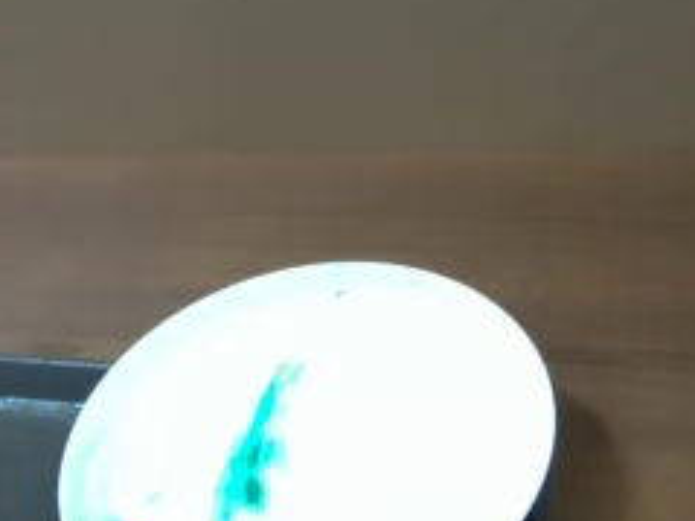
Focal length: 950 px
How far away from the viewer does the back plate at (306,446) sit?
14.8 inches

Please compare the spot at (298,88) and the spot at (414,438) and say which is nearer to the camera.
The spot at (414,438)

Quick one: the spot at (300,88) or the spot at (379,411), which is farther out from the camera?
The spot at (300,88)

How far is the spot at (594,266) from where the picture was taken?
19.1 inches

Determine whether the spot at (33,440) is positioned farther from the camera than the spot at (428,62). Answer yes or no.
No

Estimate the real-world distance between the back plate at (306,446) and the spot at (428,62).
12.3 inches

So how far is the spot at (594,266) from the spot at (300,88)?
9.9 inches

Checking: how far is the spot at (414,438) from the spot at (379,411)?
0.8 inches

